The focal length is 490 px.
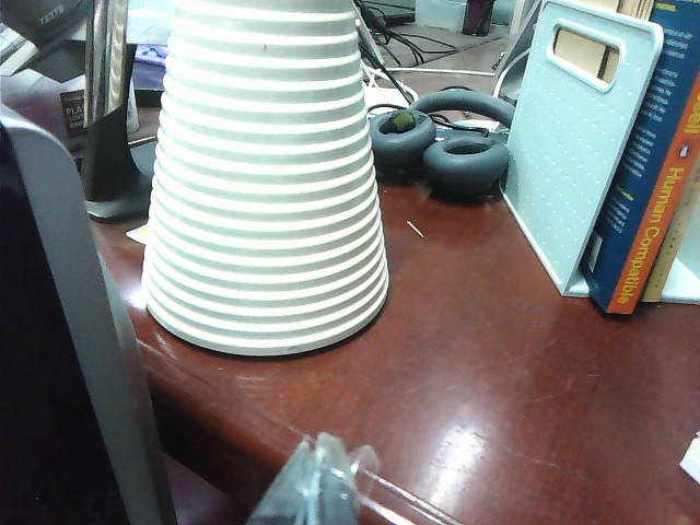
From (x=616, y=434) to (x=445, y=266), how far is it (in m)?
0.164

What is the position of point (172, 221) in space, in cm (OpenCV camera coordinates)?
(-10.2, -2.3, 27.1)

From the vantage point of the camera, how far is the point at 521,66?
37.42 inches

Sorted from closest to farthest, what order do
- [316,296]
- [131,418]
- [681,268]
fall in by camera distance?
[131,418] → [316,296] → [681,268]

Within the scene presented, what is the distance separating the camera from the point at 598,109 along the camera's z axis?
34.7cm

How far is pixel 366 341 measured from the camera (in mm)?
300

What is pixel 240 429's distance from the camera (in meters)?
0.242

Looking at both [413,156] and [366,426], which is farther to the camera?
[413,156]

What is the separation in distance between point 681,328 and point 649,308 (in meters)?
0.024

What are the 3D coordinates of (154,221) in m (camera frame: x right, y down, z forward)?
(-0.118, -0.024, 0.286)

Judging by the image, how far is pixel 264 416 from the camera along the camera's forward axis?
24.9 cm

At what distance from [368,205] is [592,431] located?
171 millimetres

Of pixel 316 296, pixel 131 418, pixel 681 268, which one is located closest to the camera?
pixel 131 418

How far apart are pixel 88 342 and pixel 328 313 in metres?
0.138

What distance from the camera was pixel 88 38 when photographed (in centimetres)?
27.8

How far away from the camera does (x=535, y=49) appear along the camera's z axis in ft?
1.552

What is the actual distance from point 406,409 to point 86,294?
162 millimetres

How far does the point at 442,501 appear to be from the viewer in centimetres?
21.9

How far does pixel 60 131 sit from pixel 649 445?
0.548 meters

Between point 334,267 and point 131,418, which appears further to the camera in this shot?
point 334,267

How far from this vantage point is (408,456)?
0.236 m

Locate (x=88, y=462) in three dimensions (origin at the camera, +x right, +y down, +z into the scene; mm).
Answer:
(-105, 77, 193)
